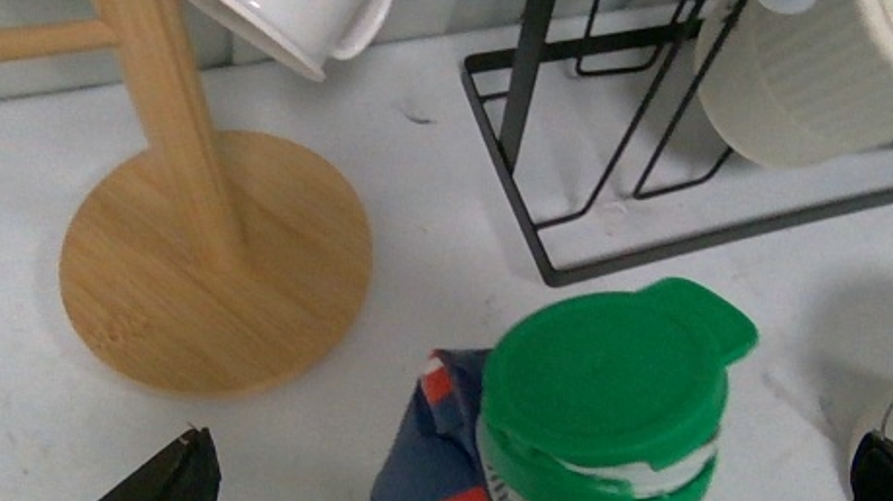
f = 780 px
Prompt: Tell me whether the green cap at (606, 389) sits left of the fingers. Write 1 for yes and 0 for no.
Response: 0

